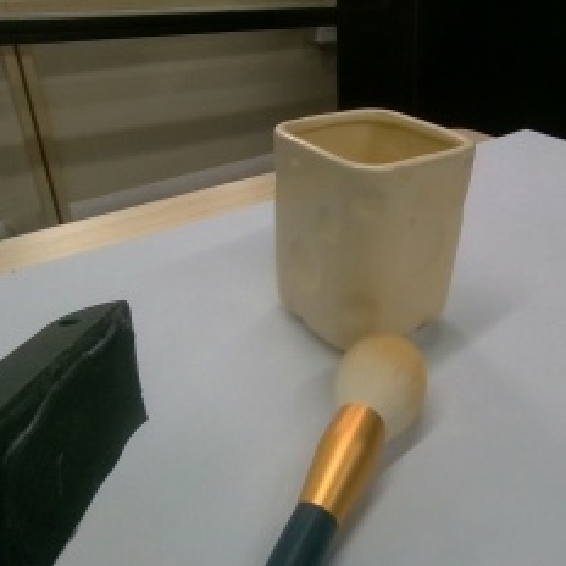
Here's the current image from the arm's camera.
After mirroring the image left-to-right, which would appear higher, the brush near x=381, y=374 or the cup near x=374, y=169?
the cup

Which way should a virtual pan shift the view, right or left, so that the brush near x=381, y=374 drifts toward the edge?
left

If the image were mistakenly rotated 180 degrees, which side of centre would the cup near x=374, y=169 land on, right or left?
left

To spot the brush near x=381, y=374 near the beginning of an edge-to-edge sweep of the photo, should the sweep begin at the right or left edge?
right

